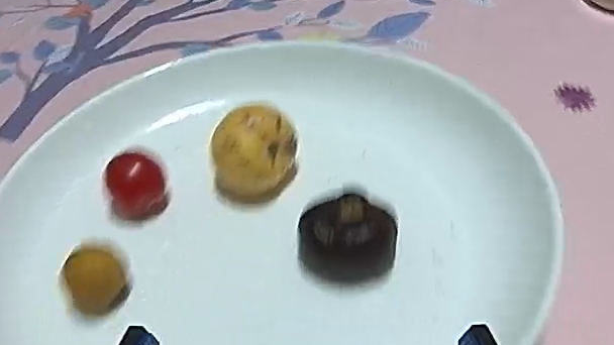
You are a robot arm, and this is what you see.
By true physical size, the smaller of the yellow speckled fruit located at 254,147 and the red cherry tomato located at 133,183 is the red cherry tomato.
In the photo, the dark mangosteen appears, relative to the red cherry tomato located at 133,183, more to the right.
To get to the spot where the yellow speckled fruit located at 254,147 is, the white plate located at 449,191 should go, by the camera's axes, 3.5in left, 0.8in up and 0.3in back.
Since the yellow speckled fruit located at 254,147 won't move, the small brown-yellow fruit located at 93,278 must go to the right in the image to meet it.
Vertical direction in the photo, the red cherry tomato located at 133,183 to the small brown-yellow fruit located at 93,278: down.
